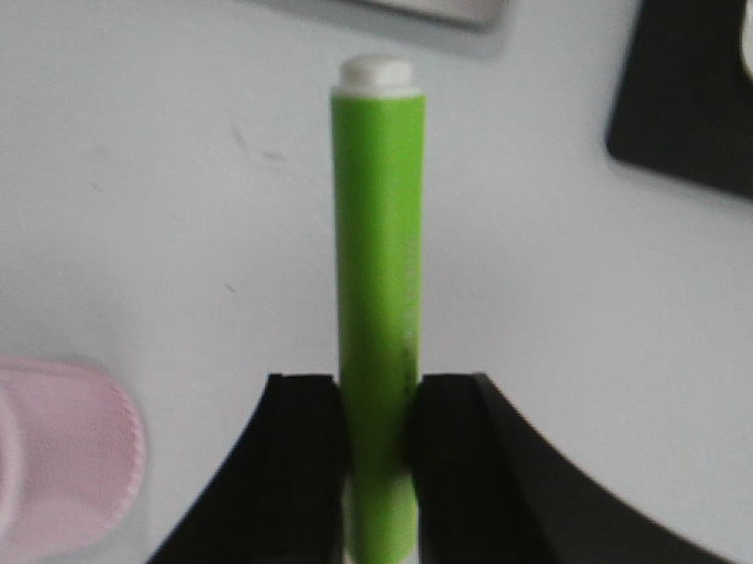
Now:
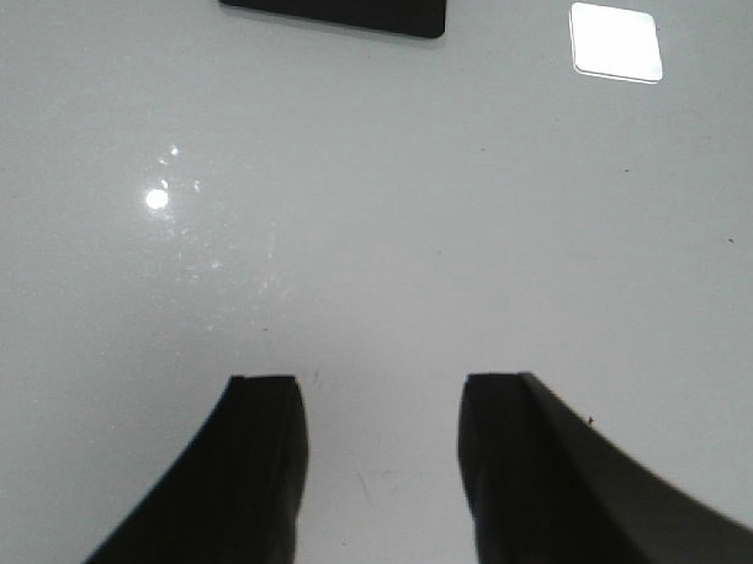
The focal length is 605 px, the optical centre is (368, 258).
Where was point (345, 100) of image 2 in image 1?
out of view
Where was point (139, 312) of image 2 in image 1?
out of view
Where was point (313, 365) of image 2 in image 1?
out of view
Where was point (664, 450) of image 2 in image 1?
out of view
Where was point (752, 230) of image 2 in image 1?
out of view
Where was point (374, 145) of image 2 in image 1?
out of view
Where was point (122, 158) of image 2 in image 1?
hidden
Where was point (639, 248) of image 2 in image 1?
out of view
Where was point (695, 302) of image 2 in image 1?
out of view
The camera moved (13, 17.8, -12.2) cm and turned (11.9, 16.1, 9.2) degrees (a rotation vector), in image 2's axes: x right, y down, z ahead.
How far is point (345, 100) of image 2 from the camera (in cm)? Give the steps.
Match in image 1: out of view, so can't triangulate
Depth ≈ 40.6 cm
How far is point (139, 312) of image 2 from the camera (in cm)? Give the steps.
Match in image 1: out of view, so can't triangulate
Depth ≈ 32.7 cm
